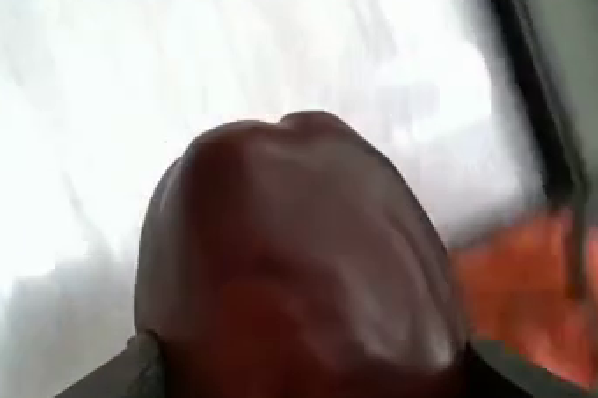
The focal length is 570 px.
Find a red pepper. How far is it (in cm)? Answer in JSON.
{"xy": [296, 303], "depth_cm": 8.5}
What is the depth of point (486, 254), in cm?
26.3
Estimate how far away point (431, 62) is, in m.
0.292
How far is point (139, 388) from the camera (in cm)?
8.5
